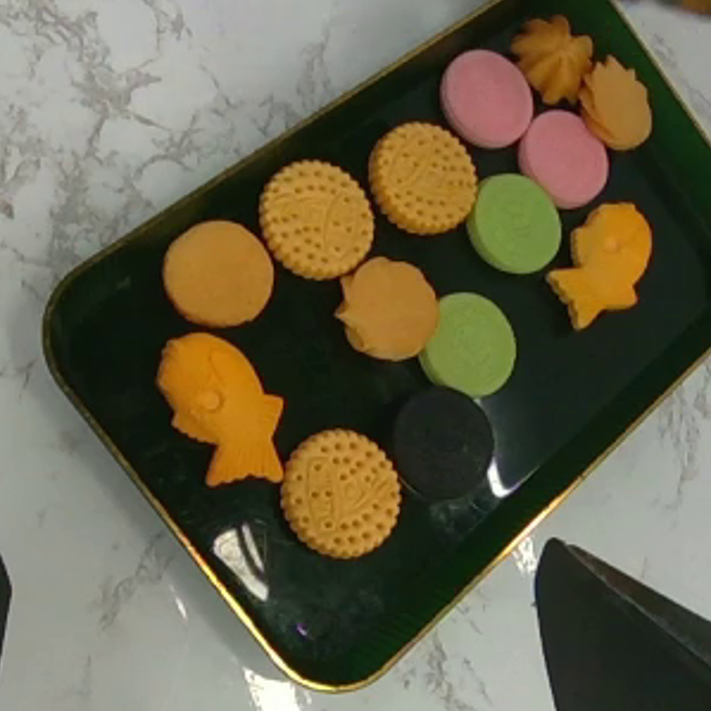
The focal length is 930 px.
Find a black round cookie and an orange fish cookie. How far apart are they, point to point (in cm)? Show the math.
Black round cookie: at (441, 438), depth: about 36.9 cm
Orange fish cookie: at (208, 381), depth: about 33.6 cm
Difference across the image: about 9.2 cm
Depth difference = 36.9 - 33.6 = 3.3 cm
Distance = sqrt(difference across the image^2 + depth difference^2) = sqrt(9.2^2 + 3.3^2) = 9.8 cm
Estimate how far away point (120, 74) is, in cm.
36.5
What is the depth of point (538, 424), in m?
0.400
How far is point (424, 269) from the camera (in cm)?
39.1
